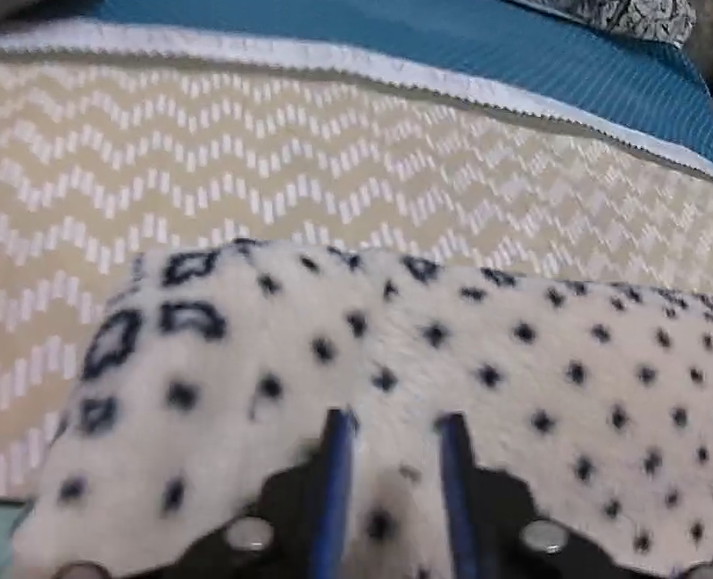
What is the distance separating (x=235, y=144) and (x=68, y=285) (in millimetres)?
133

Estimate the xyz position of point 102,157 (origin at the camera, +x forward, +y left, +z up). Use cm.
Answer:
(27.2, 13.8, 7.2)

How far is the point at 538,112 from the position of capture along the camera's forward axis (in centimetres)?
43.2

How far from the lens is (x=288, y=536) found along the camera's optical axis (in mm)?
80

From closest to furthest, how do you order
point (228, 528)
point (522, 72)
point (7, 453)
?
point (228, 528)
point (7, 453)
point (522, 72)

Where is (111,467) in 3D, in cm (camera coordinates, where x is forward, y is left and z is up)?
(10.1, 5.1, -3.6)

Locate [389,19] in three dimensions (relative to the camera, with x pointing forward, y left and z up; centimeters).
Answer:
(48.2, -2.8, 25.7)

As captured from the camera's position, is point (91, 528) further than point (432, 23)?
No

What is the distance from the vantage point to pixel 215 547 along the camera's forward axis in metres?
0.074

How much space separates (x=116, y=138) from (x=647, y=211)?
1.248 feet

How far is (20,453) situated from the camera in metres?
0.173

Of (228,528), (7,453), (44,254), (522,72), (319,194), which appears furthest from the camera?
(522,72)

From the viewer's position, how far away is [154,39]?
0.350 meters

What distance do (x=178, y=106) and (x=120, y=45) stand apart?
0.083 metres

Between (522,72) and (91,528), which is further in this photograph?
(522,72)

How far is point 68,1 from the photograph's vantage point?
0.348 metres

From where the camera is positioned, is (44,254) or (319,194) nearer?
(44,254)

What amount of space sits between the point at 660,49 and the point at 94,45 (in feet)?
2.628

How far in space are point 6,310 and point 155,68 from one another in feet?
0.666

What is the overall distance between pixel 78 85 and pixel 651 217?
0.423 metres

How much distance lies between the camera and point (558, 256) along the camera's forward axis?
1.048 ft

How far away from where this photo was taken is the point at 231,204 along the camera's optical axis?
281mm

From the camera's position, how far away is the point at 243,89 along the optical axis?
34.4 cm
